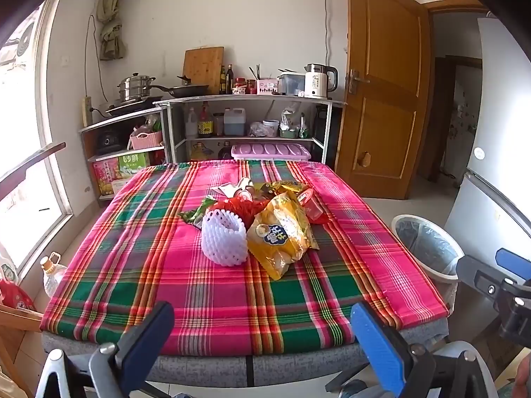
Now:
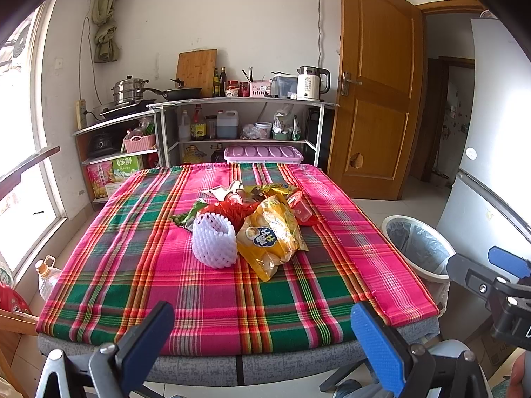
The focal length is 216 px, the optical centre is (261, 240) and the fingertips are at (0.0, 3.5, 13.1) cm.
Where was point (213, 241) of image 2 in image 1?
[223, 238]
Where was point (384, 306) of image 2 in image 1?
[395, 306]
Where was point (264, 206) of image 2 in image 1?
[274, 203]
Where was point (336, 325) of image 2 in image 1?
[348, 325]
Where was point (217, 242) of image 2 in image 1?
[227, 239]
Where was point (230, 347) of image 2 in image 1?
[240, 347]
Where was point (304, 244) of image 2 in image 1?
[315, 242]
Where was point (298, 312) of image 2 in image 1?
[310, 311]
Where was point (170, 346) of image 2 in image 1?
[178, 346]
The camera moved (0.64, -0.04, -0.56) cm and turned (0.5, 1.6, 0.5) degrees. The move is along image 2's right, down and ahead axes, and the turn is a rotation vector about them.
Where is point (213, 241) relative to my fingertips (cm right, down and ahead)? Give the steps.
Same point in image 1: (223, 238)
Lens distortion: small
Corrected for the turn = (223, 238) rotated by (-0.5, -1.6, -0.5) degrees = (217, 240)
Parallax in x = 217 - 213 = 4 px, too small to triangulate
Depth by eye ≈ 26.3 cm
Right of the camera = (x - centre x) · depth / focal length = (213 - 261) · 26.3 / 216 = -5.8 cm
Down from the camera = (y - centre y) · depth / focal length = (241 - 240) · 26.3 / 216 = 0.1 cm
From the fingertips = (right, down, depth) - fingertips = (-5.8, 0.1, 26.3) - (0.0, 3.5, 13.1) = (-5.8, -3.4, 13.2) cm
Between the fingers? no
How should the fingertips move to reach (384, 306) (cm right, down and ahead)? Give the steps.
Same point in image 1: (395, 306)
Lens distortion: too large to triangulate
Depth by eye ≈ 23.6 cm
Right of the camera ≈ 15.8 cm
Down from the camera ≈ 8.5 cm
From the fingertips = (right, down, depth) - fingertips = (15.8, 8.5, 23.6) - (0.0, 3.5, 13.1) = (15.8, 5.0, 10.5) cm
Between the fingers? no
